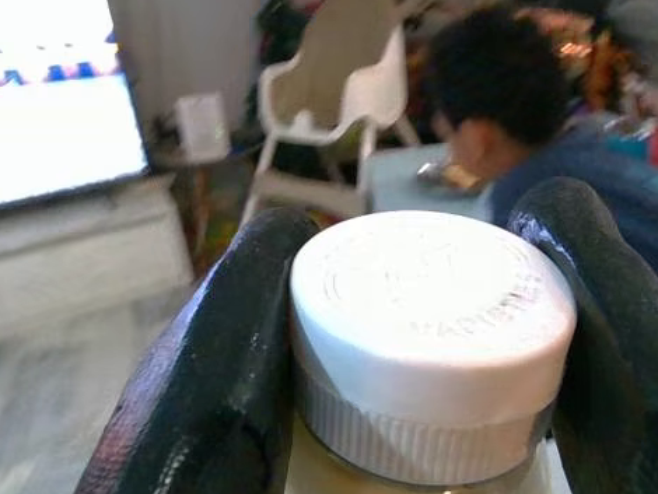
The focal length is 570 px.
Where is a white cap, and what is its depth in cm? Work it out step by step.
Location: (436, 321)
Edge pixels: (294, 348), (567, 348)
Apparent size = 567 − 294 = 273 px
Physical size ≈ 3.1 cm
Distance = focal length × physical size ÷ apparent size = 570 × 3.1 ÷ 273 = 6.5 cm
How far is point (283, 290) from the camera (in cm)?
7.1
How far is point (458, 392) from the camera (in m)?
0.059
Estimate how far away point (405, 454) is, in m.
0.063
